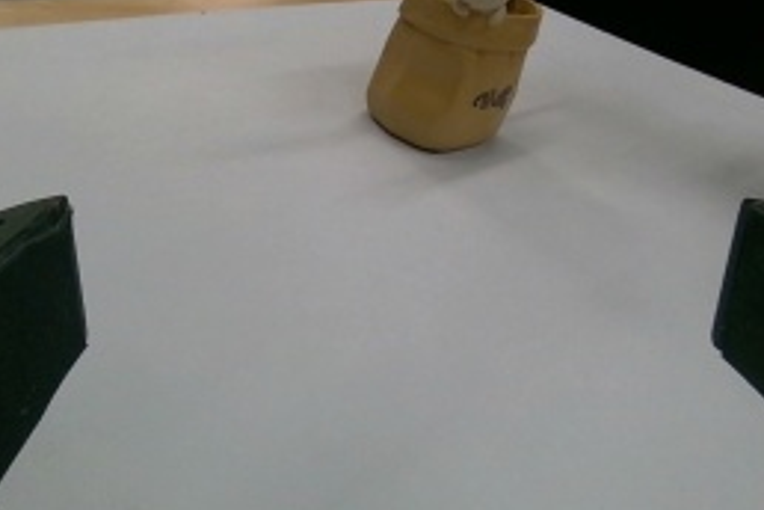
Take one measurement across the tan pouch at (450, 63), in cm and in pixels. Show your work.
True size ≈ 7.3 cm
Edge pixels: (388, 40), (516, 88)
Apparent size = √((516 - 388)² + (88 - 40)²) = 137 px
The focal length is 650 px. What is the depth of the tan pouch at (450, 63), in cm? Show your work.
Depth = focal length × true size / apparent size = 650 × 7.3 / 137 = 34.6 cm
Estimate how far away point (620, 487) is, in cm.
19.2
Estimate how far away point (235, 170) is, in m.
0.293
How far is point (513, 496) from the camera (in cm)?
18.1
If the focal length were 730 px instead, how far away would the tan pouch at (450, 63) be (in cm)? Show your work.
Depth = focal length × true size / apparent size = 730 × 7.3 / 137 = 38.9 cm
